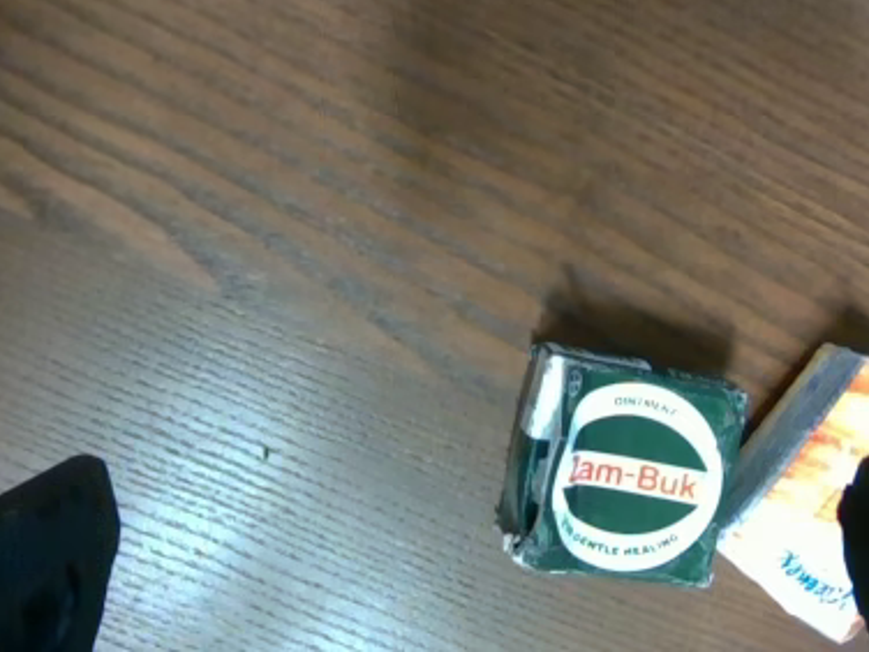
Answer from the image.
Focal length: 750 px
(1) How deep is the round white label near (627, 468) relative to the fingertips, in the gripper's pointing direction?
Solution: I'd say 9.5 centimeters.
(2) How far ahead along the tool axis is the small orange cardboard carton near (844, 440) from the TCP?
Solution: Roughly 10.1 centimeters.
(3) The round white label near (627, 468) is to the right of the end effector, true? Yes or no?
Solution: Yes
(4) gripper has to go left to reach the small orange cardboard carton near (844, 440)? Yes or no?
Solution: No
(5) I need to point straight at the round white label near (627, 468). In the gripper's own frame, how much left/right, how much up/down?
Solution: It's 4.5 centimeters to the right and 8.3 centimeters down in the gripper's frame.
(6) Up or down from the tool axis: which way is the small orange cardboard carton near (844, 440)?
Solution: It's down in the gripper's frame.
